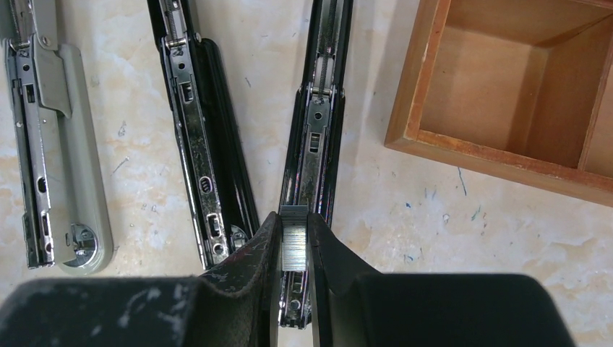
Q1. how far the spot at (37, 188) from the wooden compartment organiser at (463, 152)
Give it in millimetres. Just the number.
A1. 239

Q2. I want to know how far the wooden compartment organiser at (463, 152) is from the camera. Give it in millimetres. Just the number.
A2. 155

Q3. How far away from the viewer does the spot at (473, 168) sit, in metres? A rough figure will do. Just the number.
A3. 0.19

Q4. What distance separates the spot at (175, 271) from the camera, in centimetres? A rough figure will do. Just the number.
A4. 21

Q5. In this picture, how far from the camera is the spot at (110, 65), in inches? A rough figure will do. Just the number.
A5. 8

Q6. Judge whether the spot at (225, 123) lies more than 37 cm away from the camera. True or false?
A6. false

